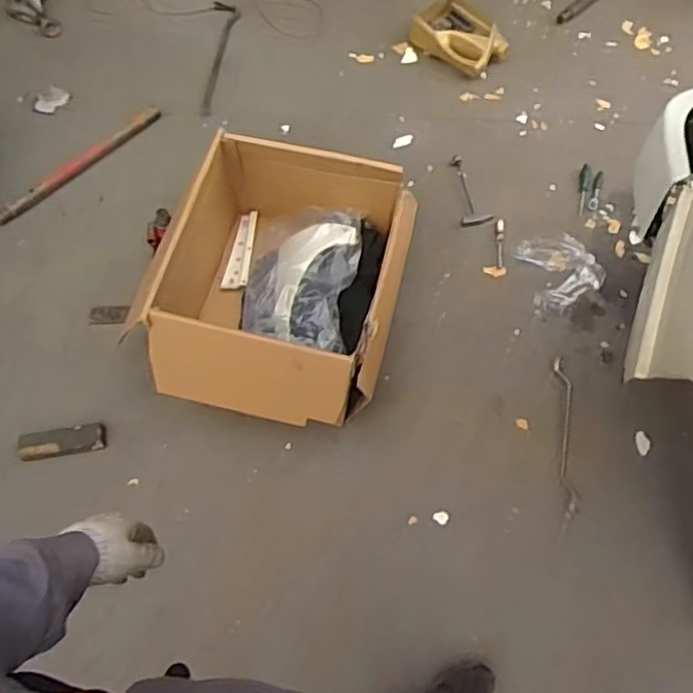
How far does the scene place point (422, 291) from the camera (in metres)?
1.76

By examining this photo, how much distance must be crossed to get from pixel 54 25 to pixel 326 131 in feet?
3.24

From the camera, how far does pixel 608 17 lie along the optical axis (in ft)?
7.52

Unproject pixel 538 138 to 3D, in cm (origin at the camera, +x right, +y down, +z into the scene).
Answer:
(60.4, -65.2, 203.7)

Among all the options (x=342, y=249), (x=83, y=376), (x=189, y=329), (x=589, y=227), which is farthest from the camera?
(x=589, y=227)

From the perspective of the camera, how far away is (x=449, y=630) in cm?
145.9

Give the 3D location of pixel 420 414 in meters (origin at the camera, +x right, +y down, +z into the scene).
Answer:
(0.186, 0.170, 1.635)

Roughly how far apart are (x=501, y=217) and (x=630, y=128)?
56.3 cm

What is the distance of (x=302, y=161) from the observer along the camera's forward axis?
1.65 m

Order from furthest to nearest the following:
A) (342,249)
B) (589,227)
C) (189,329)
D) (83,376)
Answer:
(589,227)
(342,249)
(83,376)
(189,329)

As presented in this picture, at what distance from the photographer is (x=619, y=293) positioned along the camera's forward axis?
185.0cm

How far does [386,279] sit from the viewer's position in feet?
4.94

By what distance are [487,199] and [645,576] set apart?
108.9 cm

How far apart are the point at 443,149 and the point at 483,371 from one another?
73.5 centimetres

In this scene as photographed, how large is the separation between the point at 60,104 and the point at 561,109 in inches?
62.59

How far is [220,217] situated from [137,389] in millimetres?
498

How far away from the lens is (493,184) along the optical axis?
76.64 inches

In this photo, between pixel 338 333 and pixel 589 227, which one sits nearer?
pixel 338 333

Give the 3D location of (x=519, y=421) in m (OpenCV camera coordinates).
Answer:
(0.437, 0.189, 1.640)

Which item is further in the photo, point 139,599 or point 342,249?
point 342,249

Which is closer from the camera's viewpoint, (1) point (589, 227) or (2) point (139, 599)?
(2) point (139, 599)

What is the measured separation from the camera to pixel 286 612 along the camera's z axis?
4.793ft

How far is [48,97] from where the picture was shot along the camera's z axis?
6.701 feet
